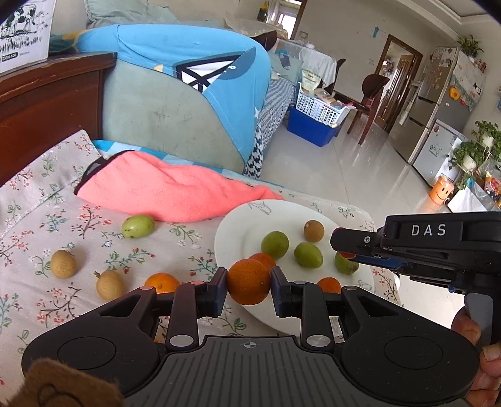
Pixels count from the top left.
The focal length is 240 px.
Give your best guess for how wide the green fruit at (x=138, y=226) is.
2.5 cm

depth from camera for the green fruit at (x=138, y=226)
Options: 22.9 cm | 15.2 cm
22.9 cm

